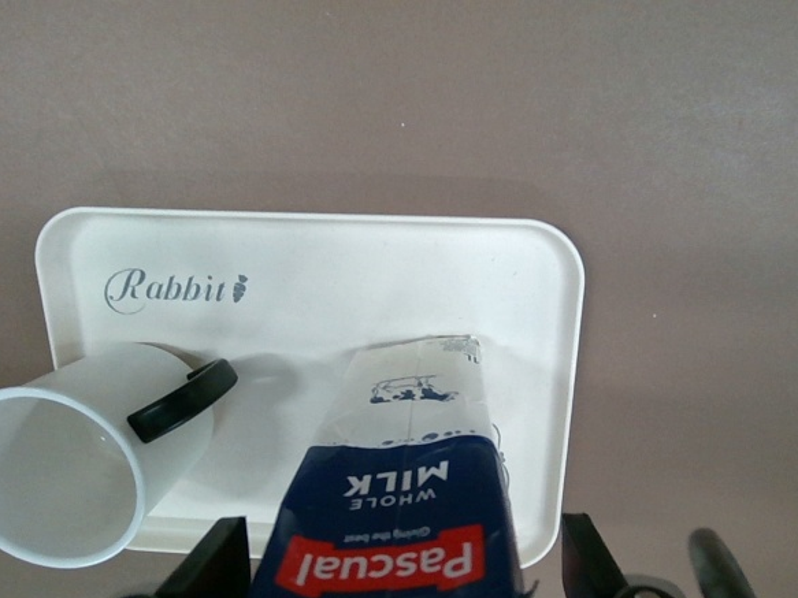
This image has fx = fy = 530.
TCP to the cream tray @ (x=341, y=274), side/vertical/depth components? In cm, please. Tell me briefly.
4.3 cm to the left, 7.5 cm up and 14.6 cm forward in the gripper frame.
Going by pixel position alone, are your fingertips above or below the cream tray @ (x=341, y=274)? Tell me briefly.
The fingertips appear below the cream tray @ (x=341, y=274) in the photo.
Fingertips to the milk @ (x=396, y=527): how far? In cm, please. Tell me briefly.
approx 3.5 cm
